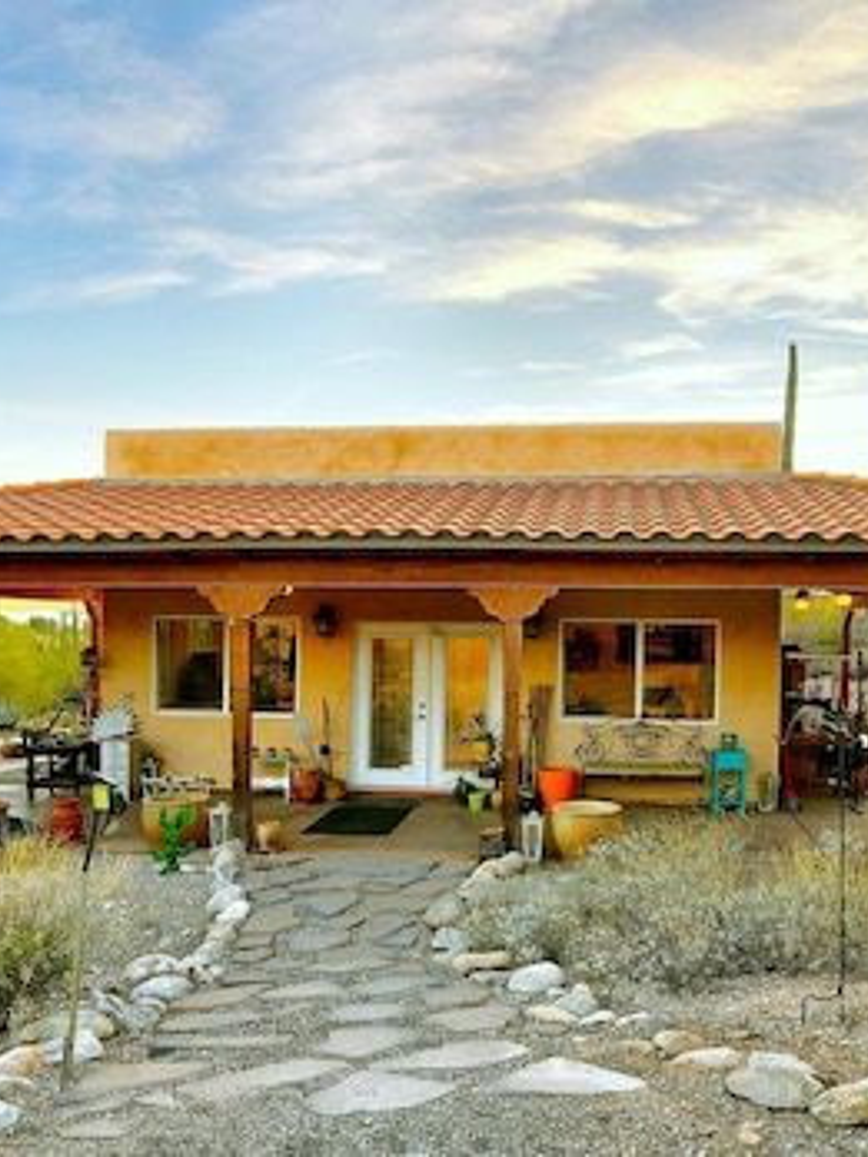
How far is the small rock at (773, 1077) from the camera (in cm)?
431.8
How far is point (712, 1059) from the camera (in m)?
4.68
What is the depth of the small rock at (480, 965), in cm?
671.9
